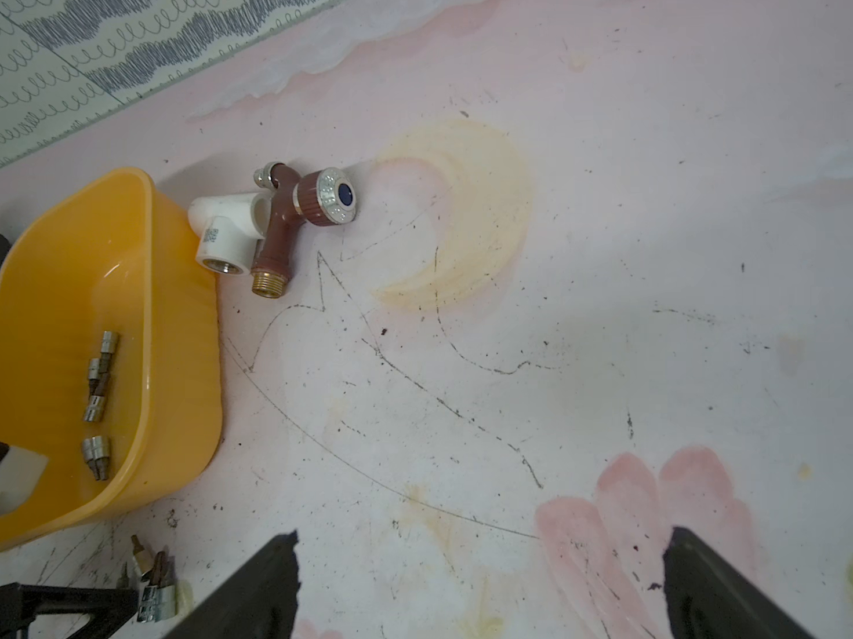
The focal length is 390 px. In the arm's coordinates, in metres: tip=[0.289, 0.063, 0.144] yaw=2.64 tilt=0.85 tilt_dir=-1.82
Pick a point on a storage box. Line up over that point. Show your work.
Storage box: pixel (123, 278)
Spot straight below the gripper: (544, 515)
Error right in the picture ~ -0.387 m
Error up in the picture ~ 0.181 m
Picture right, in the arm's axes = (cos(yaw), sin(yaw)) = (cos(2.64), sin(2.64)) = (-0.877, 0.481)
Picture up, in the arm's axes = (-sin(yaw), cos(yaw)) = (-0.481, -0.877)
Move = error right * picture right + error up * picture up = -0.387 * (-0.877, 0.481) + 0.181 * (-0.481, -0.877) = (0.252, -0.345) m
Target = tip + move = (0.289, 0.063) + (0.252, -0.345) = (0.541, -0.282) m
Length of the move = sqrt(0.252**2 + (-0.345)**2) = 0.427 m
Already lined up (within 0.02 m)? 0.427 >= 0.02, so no
